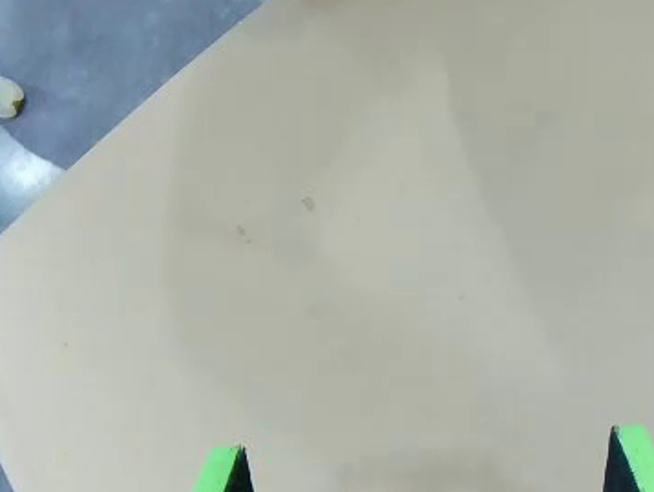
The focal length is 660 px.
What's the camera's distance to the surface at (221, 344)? 49.9 centimetres
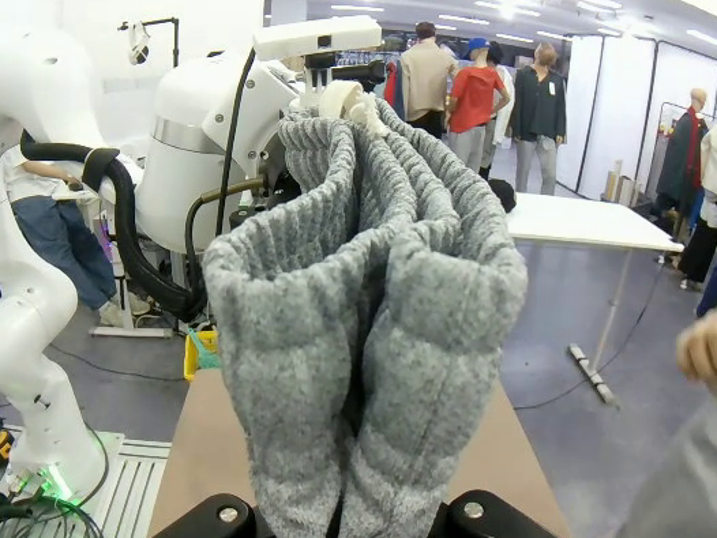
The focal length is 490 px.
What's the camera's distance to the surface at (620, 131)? 504.0 centimetres
